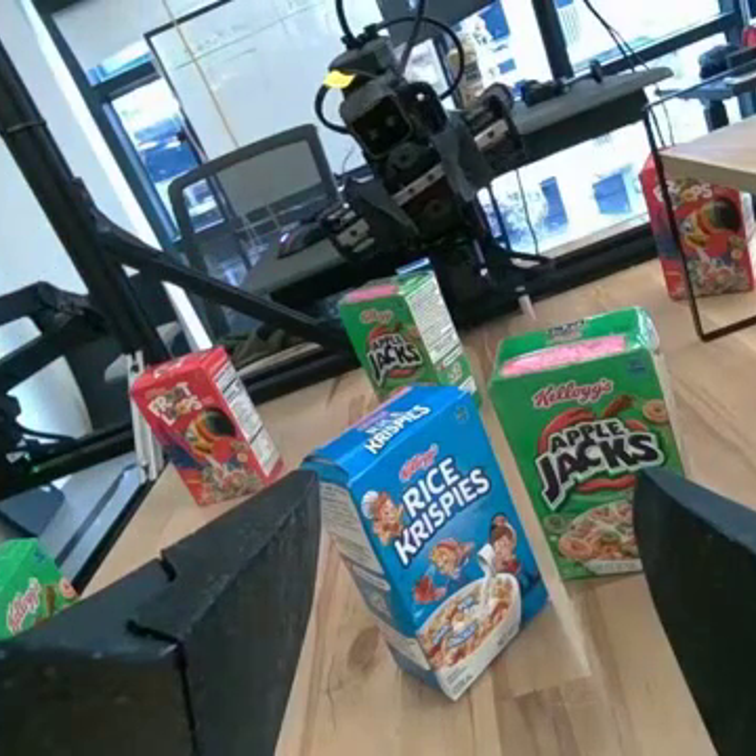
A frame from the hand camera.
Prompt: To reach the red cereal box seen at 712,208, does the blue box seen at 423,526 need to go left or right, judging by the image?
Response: right

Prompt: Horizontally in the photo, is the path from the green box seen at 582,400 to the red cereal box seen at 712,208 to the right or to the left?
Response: right

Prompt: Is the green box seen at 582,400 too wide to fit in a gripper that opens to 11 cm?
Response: no

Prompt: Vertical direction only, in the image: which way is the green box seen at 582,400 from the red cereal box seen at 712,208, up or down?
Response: down

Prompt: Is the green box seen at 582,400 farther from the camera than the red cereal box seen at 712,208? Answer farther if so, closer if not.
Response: closer

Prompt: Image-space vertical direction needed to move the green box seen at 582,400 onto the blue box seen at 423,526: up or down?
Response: down

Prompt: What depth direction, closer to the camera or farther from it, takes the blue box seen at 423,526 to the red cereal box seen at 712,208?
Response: farther

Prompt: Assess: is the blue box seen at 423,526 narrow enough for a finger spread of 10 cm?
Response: yes

